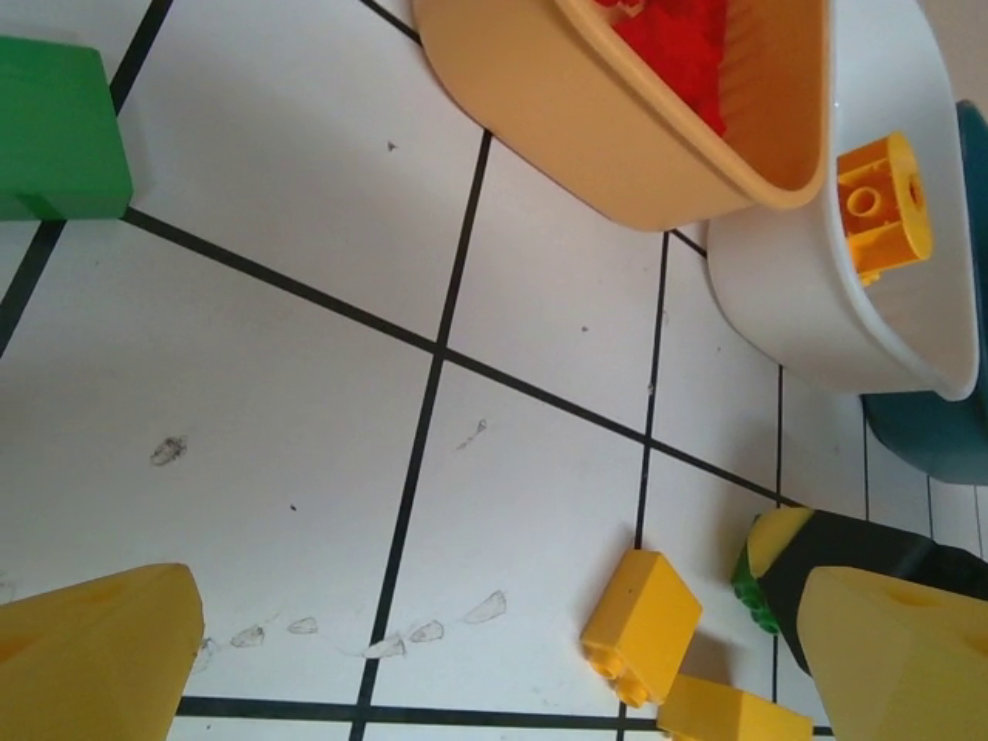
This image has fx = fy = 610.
Aligning with the green lego located at [64, 161]. Lateral correction? Vertical correction? Report lengths in cm. Format: JSON Count left and down as positive. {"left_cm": 8.6, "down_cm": -5.7}
where's the white container located at [897, 96] from the tool tip, lateral vertical and depth
Report lengths in cm. Format: JSON Count left and down and forward as positive. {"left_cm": -25.2, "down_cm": -6.0, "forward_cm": 35.1}
How far must the fingertips go to be at the teal container located at [937, 436]? Report lengths in cm. Format: JSON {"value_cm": 35.0}
Do you know how far the fingertips are from the orange bin located at [544, 70]? Report lengths in cm. Format: JSON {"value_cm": 14.2}
Approach-axis distance from fingertips to the green lego located at [64, 161], please. Report lengths in cm. Format: JSON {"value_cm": 5.6}
